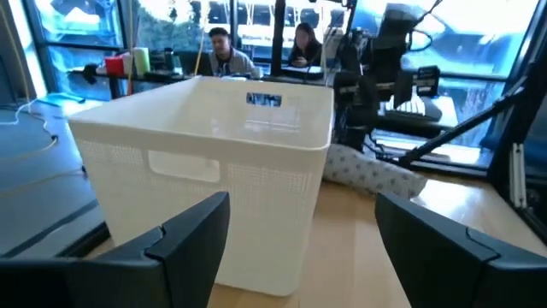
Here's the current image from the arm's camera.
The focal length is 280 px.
**The table at pixel [349, 244]: more than 80 cm from the lens or not?**
no

**quick q: the surface at [253, 12] under 240 cm from the cam?**
no

**What's the camera's distance to the surface at [494, 76]? (in cm)**
282.3

**Check whether the distance from the camera to the surface at [489, 95] exceeds 500 cm.**
no

**The surface at [285, 135] farther than the surface at [360, 74] by? (in cm)**
8.6

**Guess how far the surface at [220, 233] is from the lens. (in cm)**
8.8

**Please tell me the depth of the surface at [442, 288] as seen from the camera. (in cm)**
7.1

